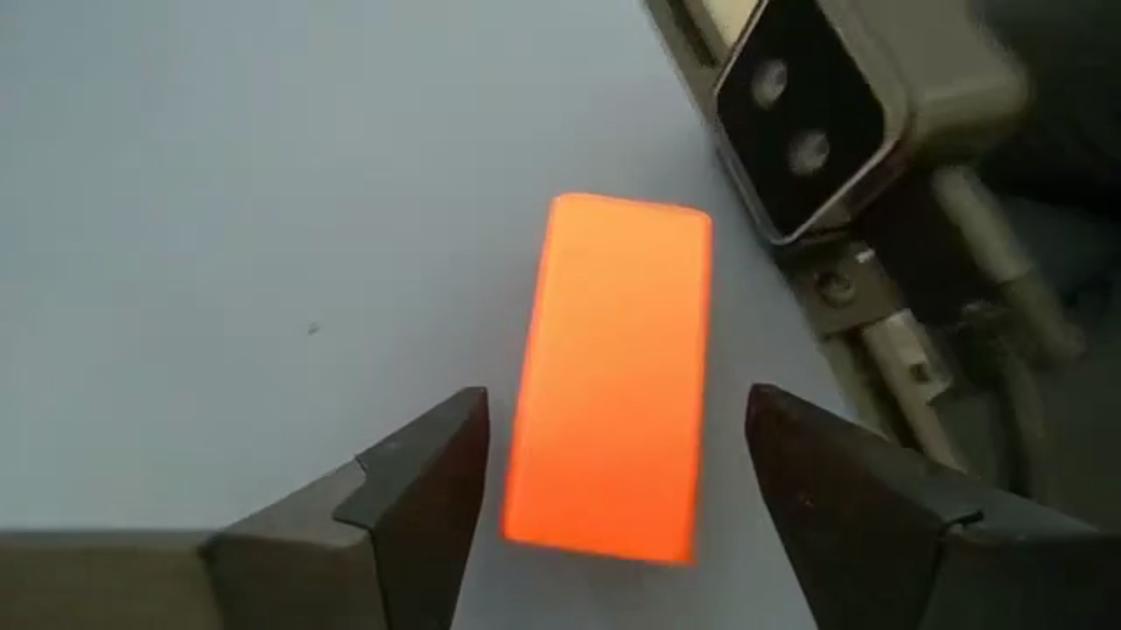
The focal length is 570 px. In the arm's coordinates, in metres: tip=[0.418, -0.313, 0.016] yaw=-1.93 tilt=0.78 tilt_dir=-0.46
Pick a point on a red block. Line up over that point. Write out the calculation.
Red block: pixel (610, 377)
Going straight down, the gripper lands at: (617, 419)
Offset right in the image ≈ -0.004 m
Offset up in the image ≈ 0.003 m
Image right, in the arm's axes = (cos(yaw), sin(yaw)) = (cos(-1.93), sin(-1.93)) = (-0.352, -0.936)
Image up, in the arm's axes = (-sin(yaw), cos(yaw)) = (0.936, -0.352)
Move = offset right · image right + offset up · image up = -0.004 · (-0.352, -0.936) + 0.003 · (0.936, -0.352) = (0.004, 0.003) m
Goal = tip + move = (0.418, -0.313) + (0.004, 0.003) = (0.422, -0.310) m
Length of the move = √(0.004² + 0.003²) = 0.005 m
Lined up before the move (within 0.02 m)? 0.005 < 0.02, so yes
